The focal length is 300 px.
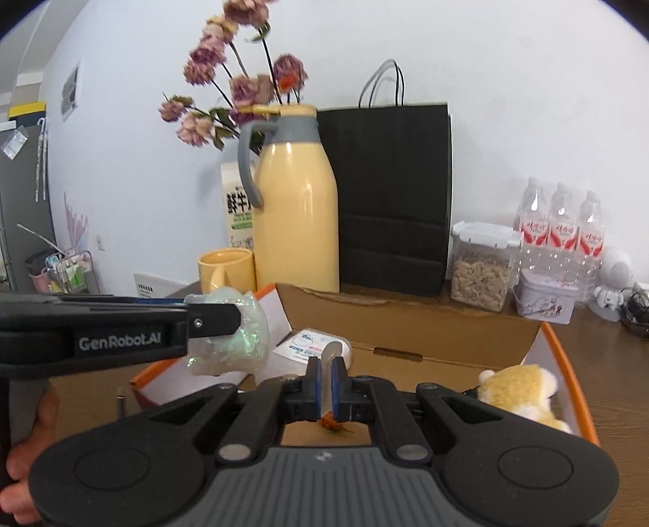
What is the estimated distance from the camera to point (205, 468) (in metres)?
0.048

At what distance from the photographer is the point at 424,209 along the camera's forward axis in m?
0.462

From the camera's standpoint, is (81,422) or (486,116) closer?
(81,422)

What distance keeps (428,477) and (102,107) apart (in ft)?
5.548

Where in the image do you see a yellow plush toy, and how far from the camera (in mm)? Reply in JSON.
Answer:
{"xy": [521, 389], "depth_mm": 157}

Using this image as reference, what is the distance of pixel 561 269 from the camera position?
1.402 feet

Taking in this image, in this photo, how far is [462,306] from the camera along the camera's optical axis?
467 millimetres

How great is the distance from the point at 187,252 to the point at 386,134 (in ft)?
2.509

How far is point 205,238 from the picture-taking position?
2.881 feet

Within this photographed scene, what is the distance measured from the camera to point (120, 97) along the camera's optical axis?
866mm

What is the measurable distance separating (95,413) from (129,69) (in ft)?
4.373

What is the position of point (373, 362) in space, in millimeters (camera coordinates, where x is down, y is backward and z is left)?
(80, -337, -55)

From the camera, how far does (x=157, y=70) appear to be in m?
0.741

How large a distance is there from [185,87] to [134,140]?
1.170 feet

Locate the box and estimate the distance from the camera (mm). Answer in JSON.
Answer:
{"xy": [406, 328], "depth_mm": 333}

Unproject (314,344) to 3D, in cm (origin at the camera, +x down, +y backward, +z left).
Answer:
(5.2, -29.5, 1.1)

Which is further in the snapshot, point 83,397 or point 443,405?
point 83,397

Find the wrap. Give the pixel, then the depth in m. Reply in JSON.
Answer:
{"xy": [233, 341], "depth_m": 0.176}

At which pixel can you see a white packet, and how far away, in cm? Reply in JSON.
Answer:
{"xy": [310, 345], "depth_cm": 29.5}

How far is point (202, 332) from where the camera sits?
15.3cm

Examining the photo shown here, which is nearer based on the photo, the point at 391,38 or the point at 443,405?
the point at 443,405
